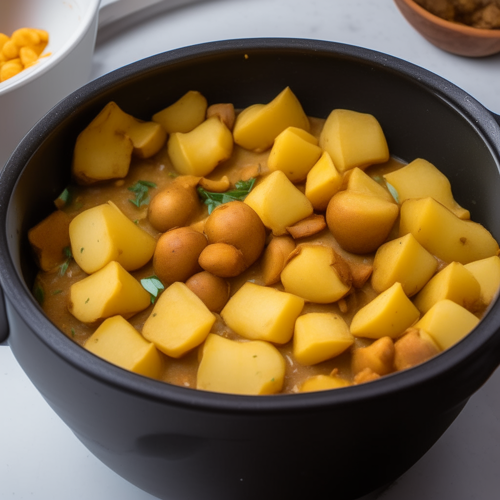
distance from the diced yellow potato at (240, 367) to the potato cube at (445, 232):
11.9 cm.
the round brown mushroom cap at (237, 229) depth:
42.9 cm.
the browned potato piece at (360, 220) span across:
3.0 cm.
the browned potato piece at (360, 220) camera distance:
43.4 cm.
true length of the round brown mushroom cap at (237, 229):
2.8 cm.
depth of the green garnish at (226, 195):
47.3 cm.
